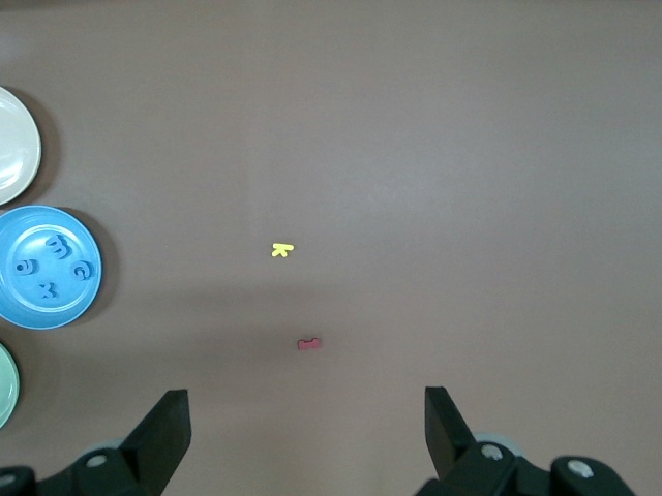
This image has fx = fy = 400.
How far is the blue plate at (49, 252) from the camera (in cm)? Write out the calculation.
Physical span ≈ 19.3 cm
Opposite edges: (50, 208), (50, 328)
Span in the image = 328 − 208 = 120 px
Distance from the camera = focal length × physical span ÷ span in the image = 400 × 19.3 ÷ 120 = 64.3 cm
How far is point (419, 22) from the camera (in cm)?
63.6
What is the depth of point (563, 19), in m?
0.637
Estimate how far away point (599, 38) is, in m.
0.639
